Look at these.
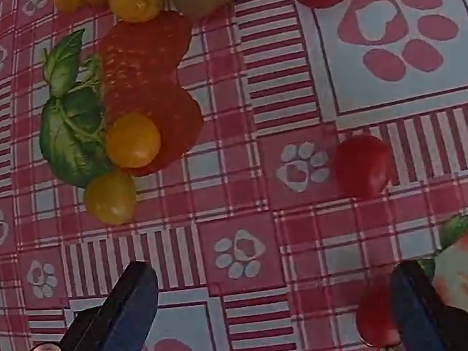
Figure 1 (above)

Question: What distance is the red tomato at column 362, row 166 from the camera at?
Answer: 13.8 cm

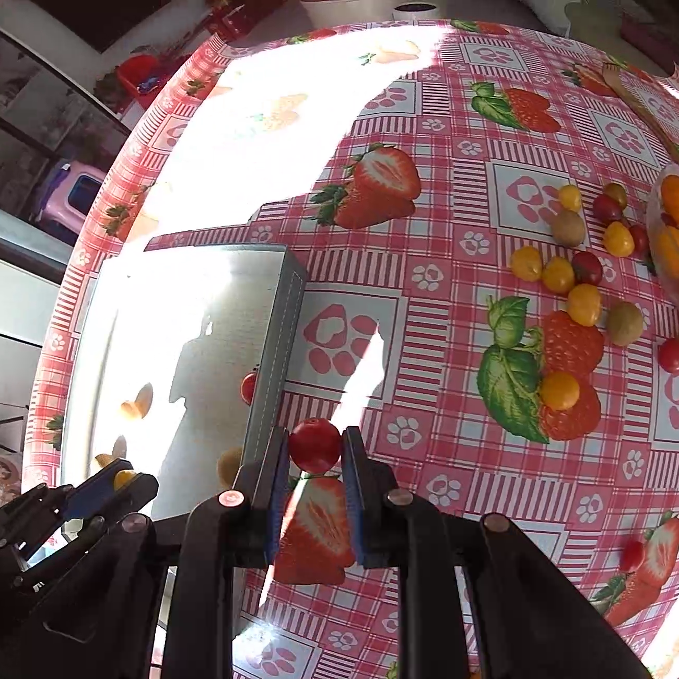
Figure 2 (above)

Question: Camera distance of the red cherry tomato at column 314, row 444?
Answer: 11.5 cm

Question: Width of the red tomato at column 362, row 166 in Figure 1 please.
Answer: 2.1 cm

